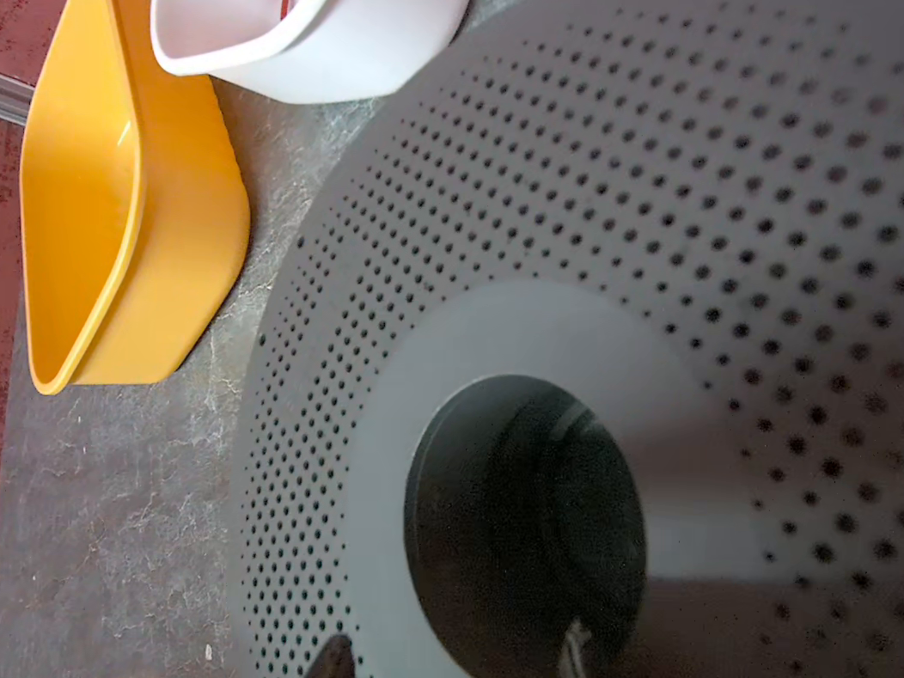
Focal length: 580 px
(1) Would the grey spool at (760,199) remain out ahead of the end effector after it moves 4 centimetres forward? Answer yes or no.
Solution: no
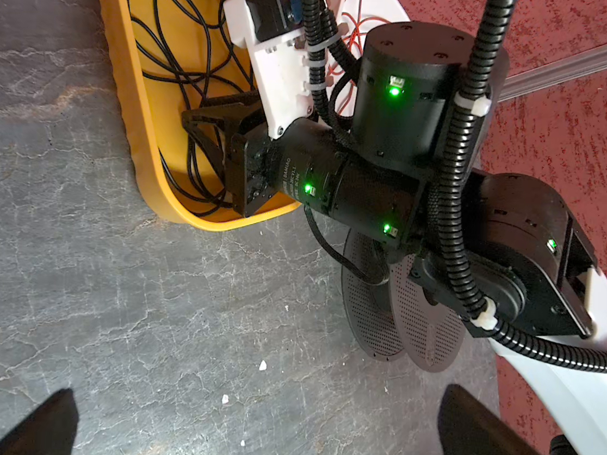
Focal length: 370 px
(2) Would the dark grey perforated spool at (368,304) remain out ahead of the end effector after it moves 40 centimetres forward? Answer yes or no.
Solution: no
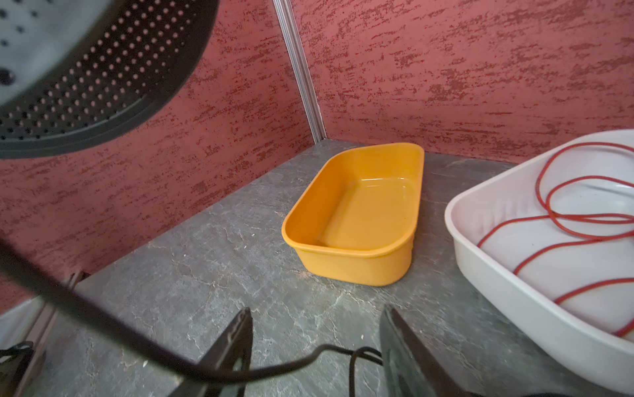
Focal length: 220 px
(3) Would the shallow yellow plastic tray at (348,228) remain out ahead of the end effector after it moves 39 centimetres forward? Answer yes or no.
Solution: no
